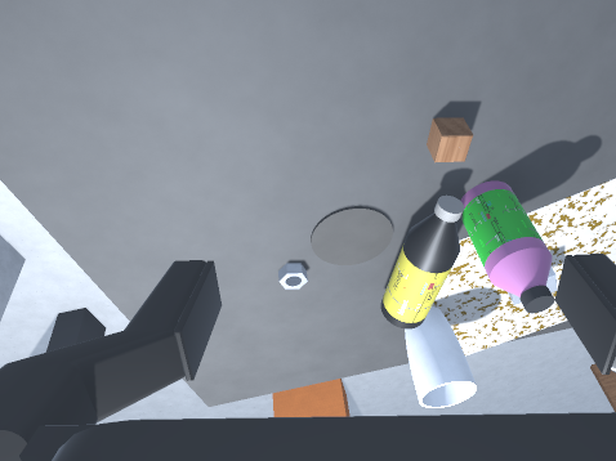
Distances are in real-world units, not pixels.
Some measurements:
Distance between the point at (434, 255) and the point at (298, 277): 18.4 cm
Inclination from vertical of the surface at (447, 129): 1 deg
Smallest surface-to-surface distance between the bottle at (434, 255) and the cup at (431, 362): 4.0 cm
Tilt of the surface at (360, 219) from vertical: 90 deg
